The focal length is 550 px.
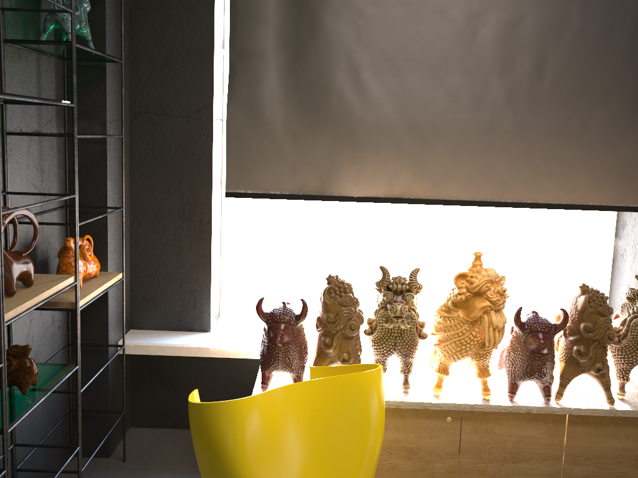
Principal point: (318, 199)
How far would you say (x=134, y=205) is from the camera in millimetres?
2911

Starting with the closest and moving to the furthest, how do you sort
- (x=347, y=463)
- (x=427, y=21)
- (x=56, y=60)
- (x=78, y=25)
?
(x=347, y=463) → (x=78, y=25) → (x=56, y=60) → (x=427, y=21)

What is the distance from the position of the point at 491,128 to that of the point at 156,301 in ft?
6.54

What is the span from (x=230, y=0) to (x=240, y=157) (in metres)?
0.80

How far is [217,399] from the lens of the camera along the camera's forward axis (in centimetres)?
303

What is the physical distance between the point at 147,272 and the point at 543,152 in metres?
2.18

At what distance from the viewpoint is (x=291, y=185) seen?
9.51 ft

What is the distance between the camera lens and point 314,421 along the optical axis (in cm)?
172

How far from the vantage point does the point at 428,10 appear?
2789mm

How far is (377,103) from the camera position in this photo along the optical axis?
9.27 feet

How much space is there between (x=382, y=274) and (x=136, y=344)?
1.37 meters

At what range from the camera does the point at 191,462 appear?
275 cm

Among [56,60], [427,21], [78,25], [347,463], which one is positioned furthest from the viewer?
[427,21]

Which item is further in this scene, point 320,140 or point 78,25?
point 320,140

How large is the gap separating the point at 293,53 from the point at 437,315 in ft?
4.82

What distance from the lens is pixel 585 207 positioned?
2.89m

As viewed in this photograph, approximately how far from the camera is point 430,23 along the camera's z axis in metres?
2.80

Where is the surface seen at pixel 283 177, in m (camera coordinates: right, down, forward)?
(-0.19, -0.11, 2.89)

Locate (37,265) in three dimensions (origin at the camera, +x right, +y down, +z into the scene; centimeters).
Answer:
(-120, 28, 234)

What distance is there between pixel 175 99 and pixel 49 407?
1.57 meters

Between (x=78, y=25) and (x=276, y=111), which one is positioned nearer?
(x=78, y=25)

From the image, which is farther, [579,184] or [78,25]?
[579,184]

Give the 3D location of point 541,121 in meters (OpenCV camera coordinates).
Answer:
(1.14, -0.40, 2.84)
